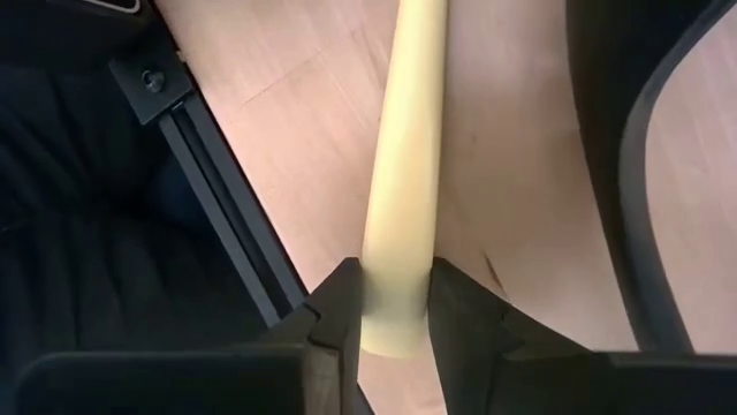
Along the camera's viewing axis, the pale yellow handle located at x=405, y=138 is 8.9cm out.
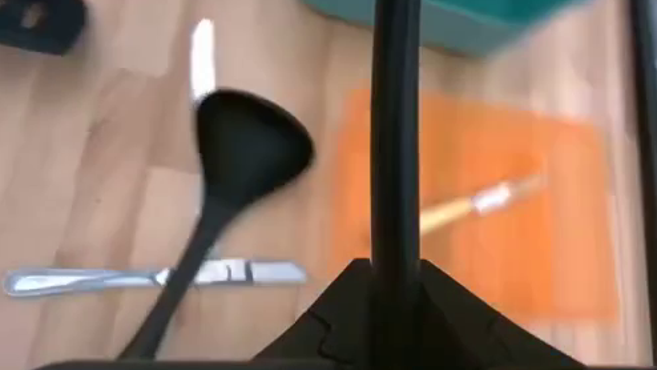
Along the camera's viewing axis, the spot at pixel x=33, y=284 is 32.0cm out.
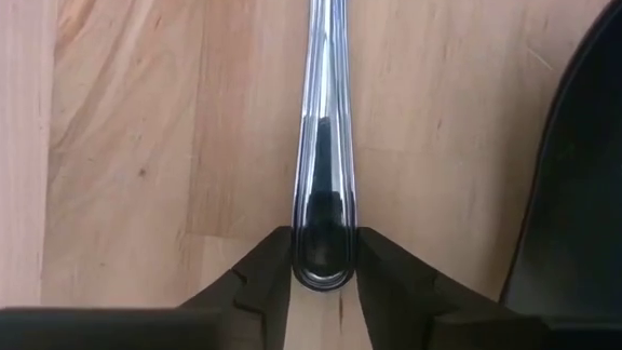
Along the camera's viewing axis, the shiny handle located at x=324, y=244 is 9.0cm out.
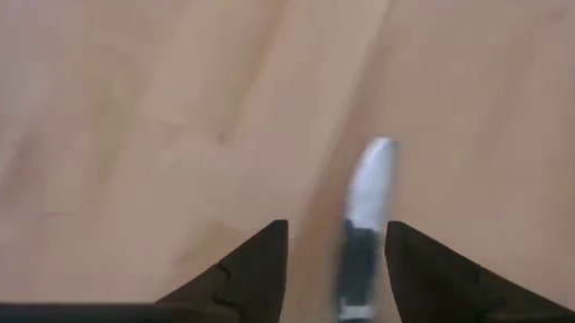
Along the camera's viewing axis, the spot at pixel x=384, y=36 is 16.9cm out.
